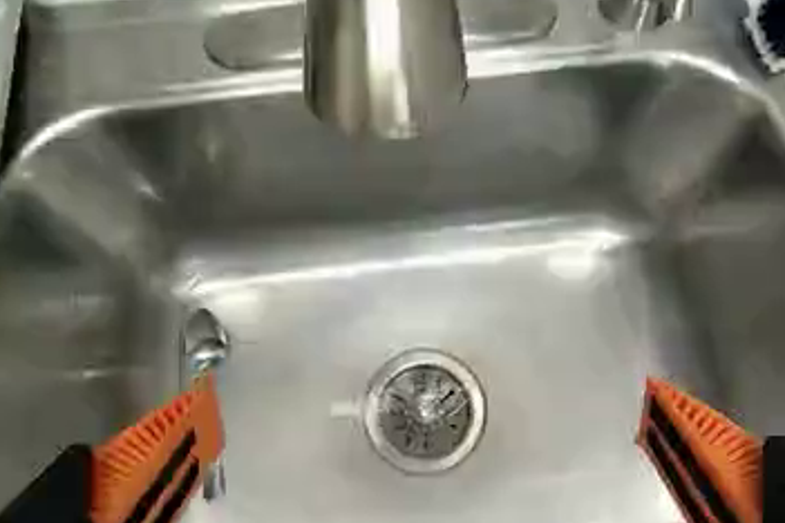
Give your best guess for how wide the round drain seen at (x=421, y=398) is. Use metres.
0.11 metres

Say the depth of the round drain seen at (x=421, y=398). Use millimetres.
505 millimetres

